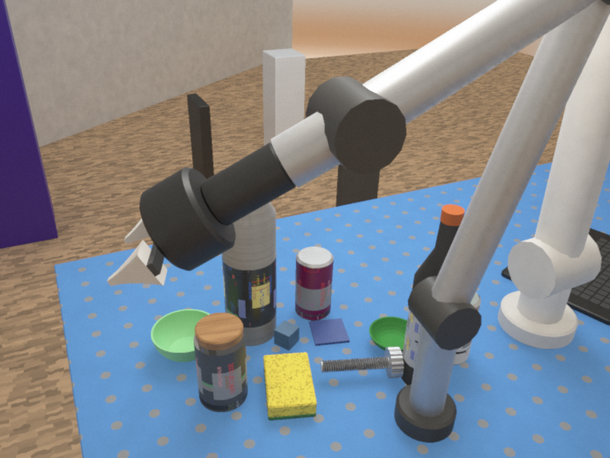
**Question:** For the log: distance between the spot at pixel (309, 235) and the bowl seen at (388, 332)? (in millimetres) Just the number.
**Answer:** 363

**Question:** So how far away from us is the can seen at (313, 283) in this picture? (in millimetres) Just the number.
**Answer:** 950

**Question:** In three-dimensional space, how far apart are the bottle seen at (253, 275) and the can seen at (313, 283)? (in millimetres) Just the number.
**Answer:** 131

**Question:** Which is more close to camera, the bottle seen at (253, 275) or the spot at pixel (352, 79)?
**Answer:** spot at pixel (352, 79)

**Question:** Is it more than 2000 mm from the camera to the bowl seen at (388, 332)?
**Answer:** Nope.

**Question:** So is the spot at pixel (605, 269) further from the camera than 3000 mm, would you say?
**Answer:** Nope.

